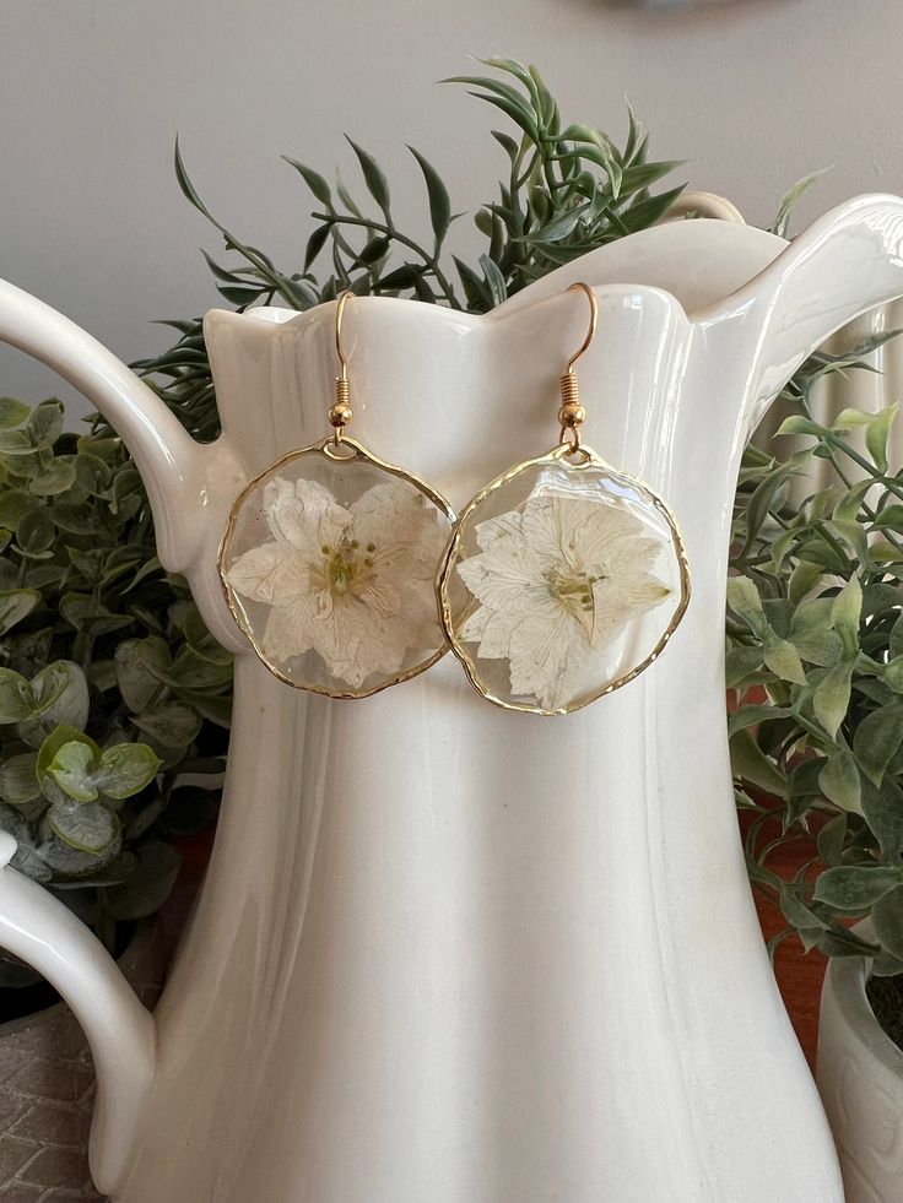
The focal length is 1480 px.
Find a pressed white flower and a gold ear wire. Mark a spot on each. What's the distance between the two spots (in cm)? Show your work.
Pressed white flower: at (558, 590), depth ≈ 18.4 cm
Gold ear wire: at (571, 380), depth ≈ 18.0 cm
Offset across the image ≈ 2.6 cm
Depth offset = 18.4 - 18.0 = 0.4 cm
Distance = sqrt(offset across the image^2 + depth offset^2) = sqrt(2.6^2 + 0.4^2) = 2.6 cm
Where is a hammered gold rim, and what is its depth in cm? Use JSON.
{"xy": [455, 546], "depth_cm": 18.2}
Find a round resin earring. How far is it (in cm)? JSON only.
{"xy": [562, 574], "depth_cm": 18.3}
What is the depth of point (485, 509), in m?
0.182
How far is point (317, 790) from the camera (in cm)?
19.4
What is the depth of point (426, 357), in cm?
18.2
